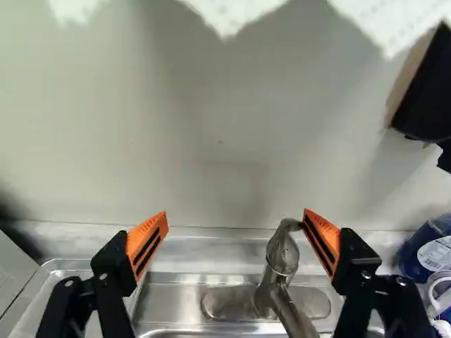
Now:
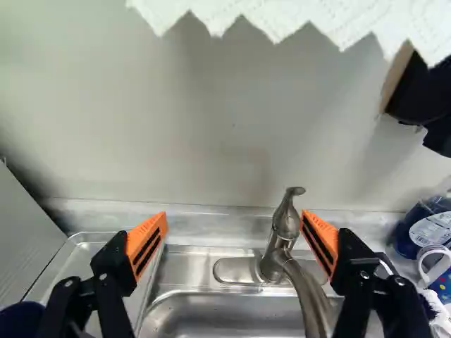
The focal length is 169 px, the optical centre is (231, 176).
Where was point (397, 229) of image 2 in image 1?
[403, 251]
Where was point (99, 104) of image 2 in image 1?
[65, 120]
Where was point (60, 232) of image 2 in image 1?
[30, 259]
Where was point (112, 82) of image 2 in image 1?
[78, 94]
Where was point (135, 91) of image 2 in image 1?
[106, 105]
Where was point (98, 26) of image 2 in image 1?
[58, 32]
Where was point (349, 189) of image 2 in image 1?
[352, 208]
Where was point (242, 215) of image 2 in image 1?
[235, 239]
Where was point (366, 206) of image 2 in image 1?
[369, 225]
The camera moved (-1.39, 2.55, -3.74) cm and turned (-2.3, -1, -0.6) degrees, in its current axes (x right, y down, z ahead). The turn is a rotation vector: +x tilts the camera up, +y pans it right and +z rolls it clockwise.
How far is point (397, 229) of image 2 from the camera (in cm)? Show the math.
Same point in image 1: (403, 251)
Lens distortion: too large to triangulate
Estimated depth ≈ 41.3 cm
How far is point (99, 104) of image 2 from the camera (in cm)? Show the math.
Same point in image 1: (65, 120)
Lens distortion: small
With the camera's turn undone = (65, 120) rotated by (2.3, 1, 0.6) degrees = (69, 112)
Disparity in x = 69 − 99 = -30 px
Pixels from centre = 69 − 231 = -162 px
Depth = (focal length × move right − pixels from centre × move ahead) / disparity = (169 × (-1.39) − (-162) × (-3.74)) / (-30) = (-234.91 − 605.88) / (-30) = -840.79 / (-30) = 28.0 cm
